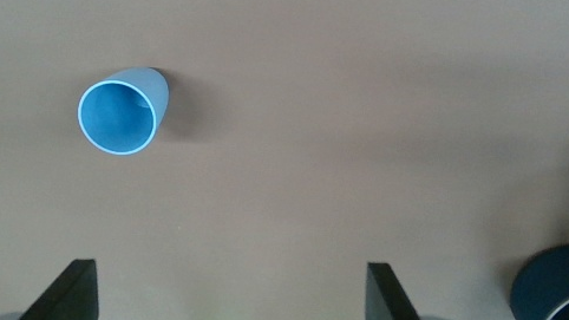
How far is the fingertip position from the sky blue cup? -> Around 39 centimetres to the sky blue cup.
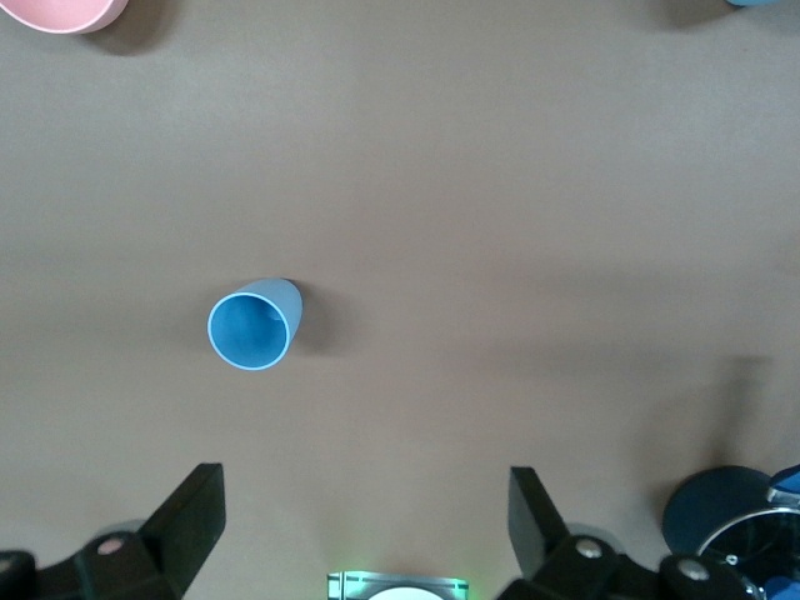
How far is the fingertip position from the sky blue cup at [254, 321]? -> Around 40 centimetres to the sky blue cup at [254, 321].
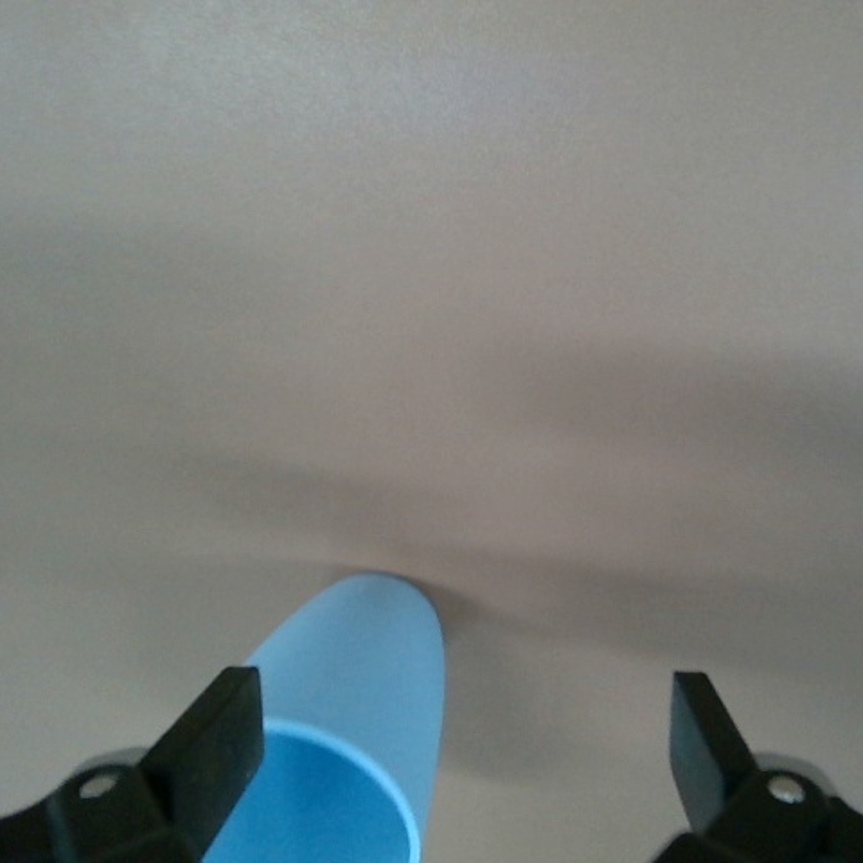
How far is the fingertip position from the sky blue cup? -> Around 6 centimetres to the sky blue cup.
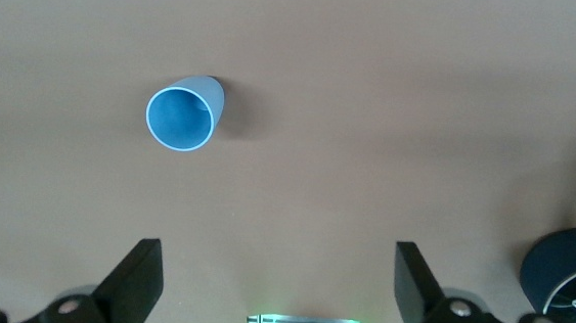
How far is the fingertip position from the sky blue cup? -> Around 39 centimetres to the sky blue cup.
